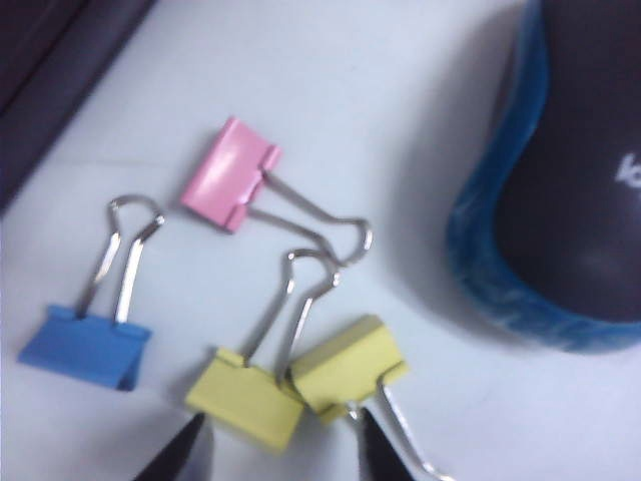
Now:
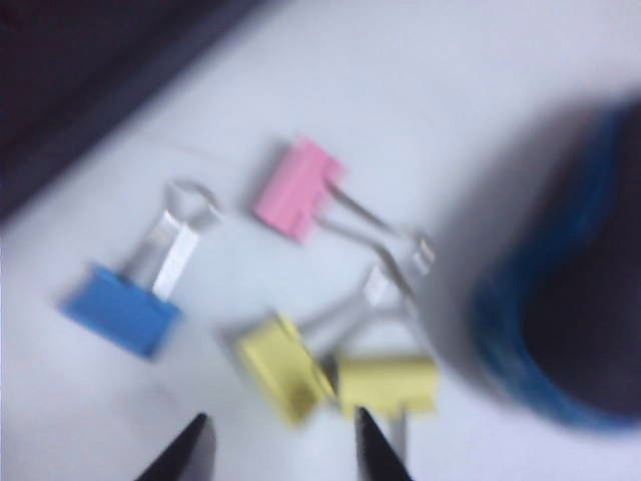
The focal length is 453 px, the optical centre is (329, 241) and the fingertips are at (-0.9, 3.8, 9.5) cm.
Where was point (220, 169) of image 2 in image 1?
[152, 173]
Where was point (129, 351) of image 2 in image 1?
[103, 385]
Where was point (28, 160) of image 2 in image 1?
out of view
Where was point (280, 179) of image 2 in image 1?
[211, 169]
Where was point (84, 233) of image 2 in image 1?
[33, 276]
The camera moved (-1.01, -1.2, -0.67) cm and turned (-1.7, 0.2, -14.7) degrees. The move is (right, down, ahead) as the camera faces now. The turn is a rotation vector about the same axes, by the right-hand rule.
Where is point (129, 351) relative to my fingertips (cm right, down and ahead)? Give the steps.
Same point in image 1: (103, 385)
Lens distortion: small
Corrected for the turn = (103, 385) rotated by (1.7, -0.2, 14.7) degrees = (75, 309)
Shift in x = 75 - 129 = -54 px
Pixels from centre = 75 - 329 = -254 px
Depth = (focal length × move right - pixels from centre × move ahead) / shift = (453 × (-1.01) - (-254) × (-0.67)) / (-54) = (-457.53 - 170.18) / (-54) = -627.71 / (-54) = 11.6 cm
Right of the camera = (x - centre x) × depth / focal length = (129 - 329) × 11.6 / 453 = -5.1 cm
Down from the camera = (y - centre y) × depth / focal length = (351 - 241) × 11.6 / 453 = 2.8 cm
From the fingertips = (right, down, depth) - fingertips = (-5.1, 2.8, 11.6) - (-0.9, 3.8, 9.5) = (-4.2, -1.0, 2.1) cm
If I closed now, would that point be between the fingertips? no
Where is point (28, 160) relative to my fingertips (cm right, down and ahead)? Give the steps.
Same point in image 1: out of view, so can't triangulate
Depth by eye ≈ 11.4 cm
Right of the camera = (x - centre x) × depth / focal length = (28 - 329) × 11.4 / 453 = -7.6 cm
Down from the camera = (y - centre y) × depth / focal length = (160 - 241) × 11.4 / 453 = -2.0 cm
From the fingertips = (right, down, depth) - fingertips = (-7.6, -2.0, 11.4) - (-0.9, 3.8, 9.5) = (-6.7, -5.8, 1.9) cm
If I closed now, would that point be between the fingertips? no
